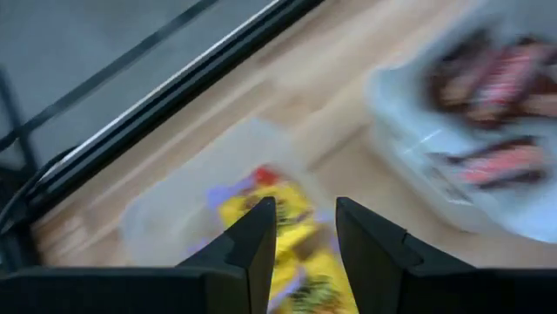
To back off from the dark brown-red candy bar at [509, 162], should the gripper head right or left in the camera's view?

left

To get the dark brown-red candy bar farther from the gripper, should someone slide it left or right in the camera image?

right

